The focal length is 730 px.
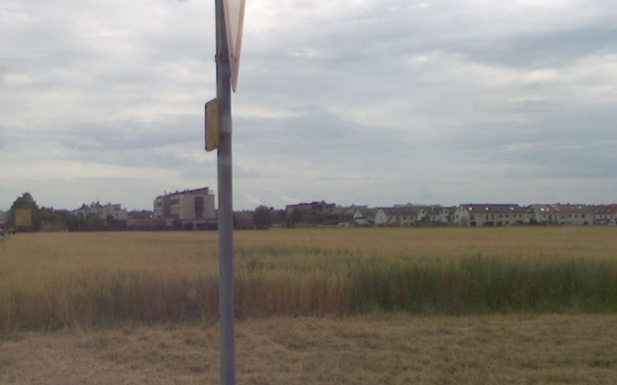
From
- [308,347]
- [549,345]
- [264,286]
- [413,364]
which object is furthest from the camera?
[264,286]

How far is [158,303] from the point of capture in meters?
12.1

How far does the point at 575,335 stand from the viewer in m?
12.0

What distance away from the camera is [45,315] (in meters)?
11.4

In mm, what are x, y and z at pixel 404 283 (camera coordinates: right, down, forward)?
(1738, 1648, 14340)

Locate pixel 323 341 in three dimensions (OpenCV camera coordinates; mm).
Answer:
(182, 1968, 10245)

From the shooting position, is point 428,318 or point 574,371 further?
point 428,318

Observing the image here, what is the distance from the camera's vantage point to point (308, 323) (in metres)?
11.8

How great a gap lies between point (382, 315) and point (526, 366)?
4.03 meters

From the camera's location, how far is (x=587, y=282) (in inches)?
638

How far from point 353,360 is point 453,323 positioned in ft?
14.4

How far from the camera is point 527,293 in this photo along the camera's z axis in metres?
14.9

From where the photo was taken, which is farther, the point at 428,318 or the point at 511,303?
the point at 511,303

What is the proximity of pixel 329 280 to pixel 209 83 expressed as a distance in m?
10.7

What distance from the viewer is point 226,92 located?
3019 millimetres

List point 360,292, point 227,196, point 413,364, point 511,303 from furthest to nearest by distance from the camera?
point 511,303 > point 360,292 > point 413,364 > point 227,196

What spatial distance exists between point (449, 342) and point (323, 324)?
6.82ft

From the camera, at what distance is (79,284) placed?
13116 millimetres

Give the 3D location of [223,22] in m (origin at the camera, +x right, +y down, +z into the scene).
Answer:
(-0.36, -0.68, 3.05)

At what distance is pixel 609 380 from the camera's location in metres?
8.44

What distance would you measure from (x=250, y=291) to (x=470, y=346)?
4.22m

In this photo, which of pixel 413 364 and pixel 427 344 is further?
pixel 427 344

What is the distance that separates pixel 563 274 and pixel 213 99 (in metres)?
14.7
